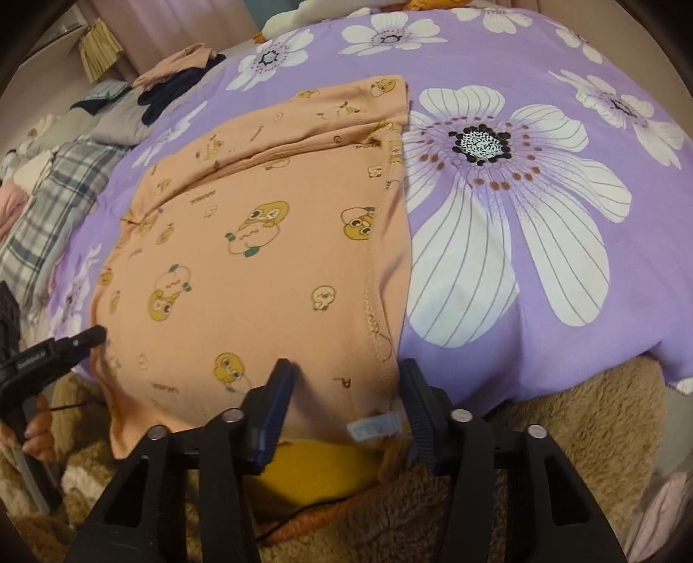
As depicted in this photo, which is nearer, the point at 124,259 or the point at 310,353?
the point at 310,353

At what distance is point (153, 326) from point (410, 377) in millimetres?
175

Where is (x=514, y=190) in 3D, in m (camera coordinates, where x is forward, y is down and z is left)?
(0.121, -0.061, -0.096)

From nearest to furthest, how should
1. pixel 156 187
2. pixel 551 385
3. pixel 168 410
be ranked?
pixel 551 385
pixel 168 410
pixel 156 187

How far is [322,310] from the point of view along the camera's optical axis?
123mm

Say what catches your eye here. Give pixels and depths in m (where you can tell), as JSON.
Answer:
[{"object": "brown fluffy blanket", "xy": [584, 433]}, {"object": "white label", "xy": [374, 425], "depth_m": 0.114}]

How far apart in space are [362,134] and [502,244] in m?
0.132

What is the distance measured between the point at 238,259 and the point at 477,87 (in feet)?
0.944

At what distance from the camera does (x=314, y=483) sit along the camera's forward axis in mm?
229

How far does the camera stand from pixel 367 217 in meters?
0.135

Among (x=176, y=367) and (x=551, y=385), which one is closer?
(x=551, y=385)

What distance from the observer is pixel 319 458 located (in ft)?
0.785

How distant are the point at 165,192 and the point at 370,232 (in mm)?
278

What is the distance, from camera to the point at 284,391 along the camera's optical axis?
98mm

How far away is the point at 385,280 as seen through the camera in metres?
0.116

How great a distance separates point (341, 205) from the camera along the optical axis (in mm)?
145

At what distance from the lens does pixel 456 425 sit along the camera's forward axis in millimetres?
69

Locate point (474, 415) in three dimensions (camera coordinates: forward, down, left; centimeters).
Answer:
(7.3, 3.8, -4.1)
